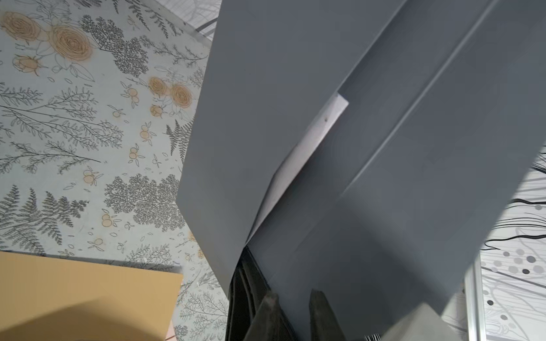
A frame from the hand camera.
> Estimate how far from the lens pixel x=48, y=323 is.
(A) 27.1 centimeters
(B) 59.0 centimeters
(A)
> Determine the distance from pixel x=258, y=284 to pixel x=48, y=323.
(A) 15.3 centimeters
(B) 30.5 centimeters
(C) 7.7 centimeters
(B)
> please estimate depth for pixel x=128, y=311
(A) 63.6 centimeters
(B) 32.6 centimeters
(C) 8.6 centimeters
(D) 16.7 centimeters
(B)
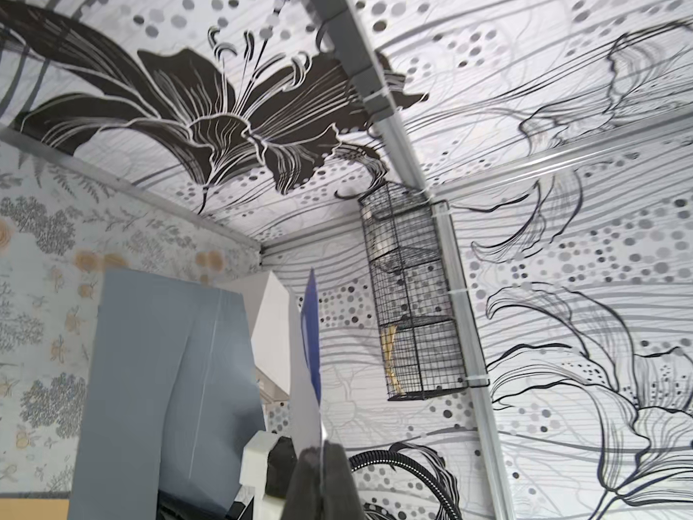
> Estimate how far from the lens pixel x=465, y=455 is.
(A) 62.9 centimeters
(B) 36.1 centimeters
(A)
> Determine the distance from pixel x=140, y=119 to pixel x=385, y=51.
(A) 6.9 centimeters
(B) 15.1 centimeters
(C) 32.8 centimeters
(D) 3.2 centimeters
(C)
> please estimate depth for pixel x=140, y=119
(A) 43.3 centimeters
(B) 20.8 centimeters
(A)
